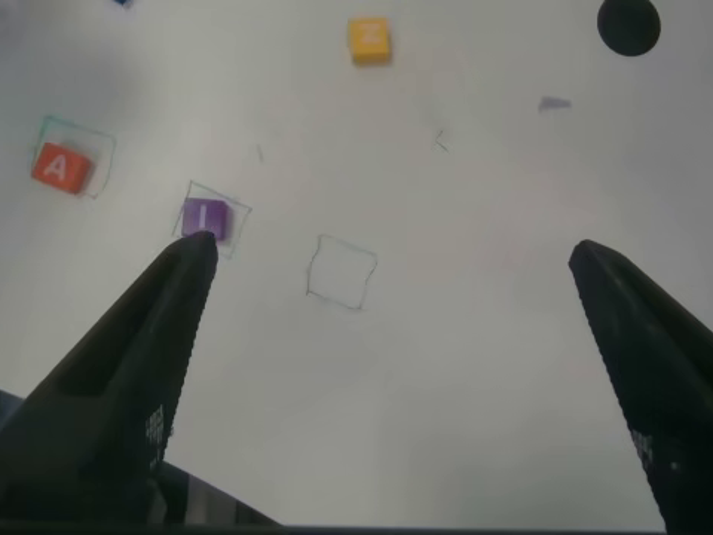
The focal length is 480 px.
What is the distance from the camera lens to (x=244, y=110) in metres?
0.390

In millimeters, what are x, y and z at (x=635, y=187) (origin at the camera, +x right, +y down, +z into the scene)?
(242, -69, 417)

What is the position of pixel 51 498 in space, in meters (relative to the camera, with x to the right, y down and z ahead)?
(-0.044, 0.033, 0.068)

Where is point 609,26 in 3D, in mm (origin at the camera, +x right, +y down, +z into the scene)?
(223, -213, 424)

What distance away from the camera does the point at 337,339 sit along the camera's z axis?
15.20 inches

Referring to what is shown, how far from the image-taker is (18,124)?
0.374 meters

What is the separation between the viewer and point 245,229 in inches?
15.15

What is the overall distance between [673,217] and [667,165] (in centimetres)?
4.6

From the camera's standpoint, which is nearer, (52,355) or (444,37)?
(52,355)

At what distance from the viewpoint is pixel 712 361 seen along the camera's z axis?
81 millimetres

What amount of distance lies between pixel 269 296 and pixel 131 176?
0.144 meters

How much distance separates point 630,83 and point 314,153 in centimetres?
28.6

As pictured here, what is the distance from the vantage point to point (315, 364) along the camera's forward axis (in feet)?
1.257

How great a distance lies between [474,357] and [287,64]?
0.934ft

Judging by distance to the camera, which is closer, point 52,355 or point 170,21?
point 52,355

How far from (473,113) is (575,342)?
0.211m

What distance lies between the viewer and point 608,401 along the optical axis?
0.402 metres

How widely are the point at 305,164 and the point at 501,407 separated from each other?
0.255 meters

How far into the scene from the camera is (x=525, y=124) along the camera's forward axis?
0.412 metres

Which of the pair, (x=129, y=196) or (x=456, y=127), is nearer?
(x=129, y=196)

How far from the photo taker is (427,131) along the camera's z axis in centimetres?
40.3
